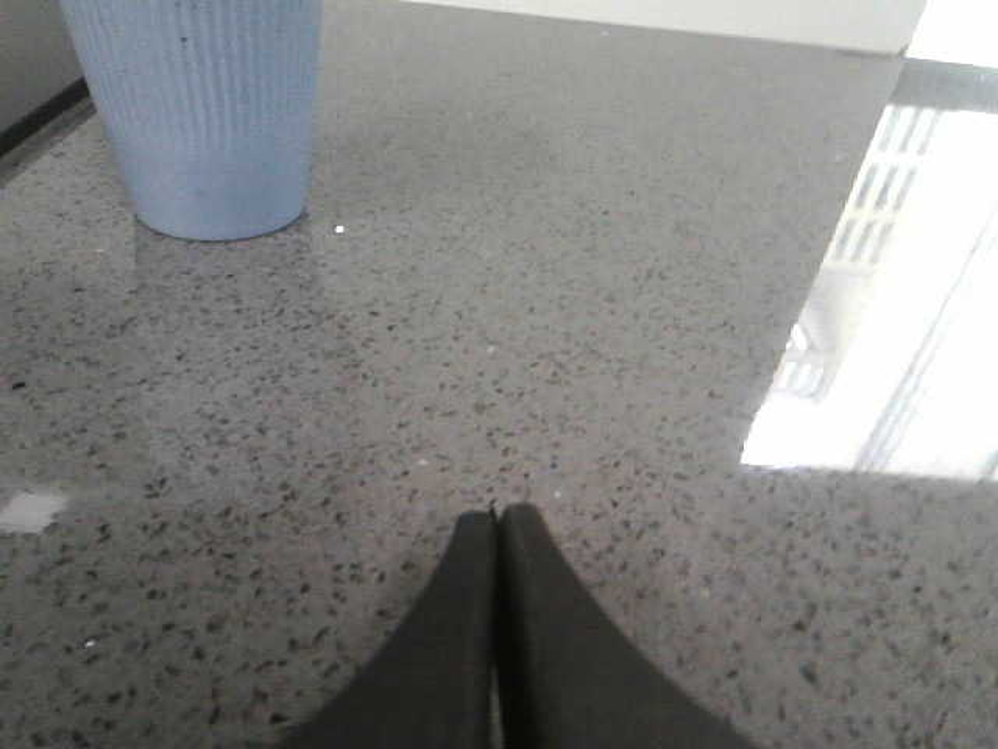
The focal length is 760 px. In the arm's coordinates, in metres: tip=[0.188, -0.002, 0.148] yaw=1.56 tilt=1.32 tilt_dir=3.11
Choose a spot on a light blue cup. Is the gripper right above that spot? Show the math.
Light blue cup: pixel (203, 85)
Spot straight below the gripper: (496, 690)
Gap right in the picture ≈ -0.083 m
Gap up in the picture ≈ 0.140 m
Picture right, in the arm's axes = (cos(yaw), sin(yaw)) = (cos(1.56), sin(1.56)) = (0.011, 1.000)
Picture up, in the arm's axes = (-sin(yaw), cos(yaw)) = (-1.000, 0.011)
Move = gap right * picture right + gap up * picture up = -0.083 * (0.011, 1.000) + 0.140 * (-1.000, 0.011) = (-0.141, -0.081) m
Target = tip + move = (0.188, -0.002) + (-0.141, -0.081) = (0.047, -0.083) m
Length of the move = sqrt((-0.141)^2 + (-0.081)^2) = 0.163 m
Lined up (within 0.02 m)? 0.163 >= 0.02, so no
